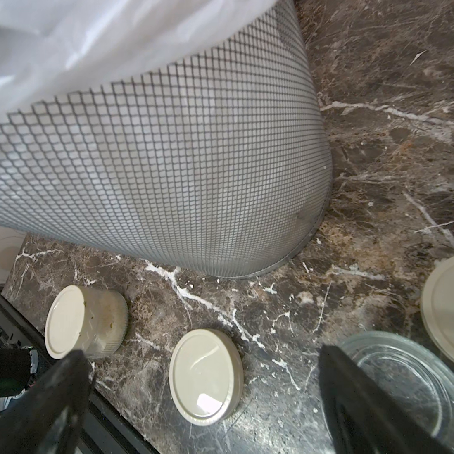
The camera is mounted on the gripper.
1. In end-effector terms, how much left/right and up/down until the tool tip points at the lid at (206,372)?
0.1 cm to the right and 17.5 cm down
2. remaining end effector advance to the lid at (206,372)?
11.5 cm
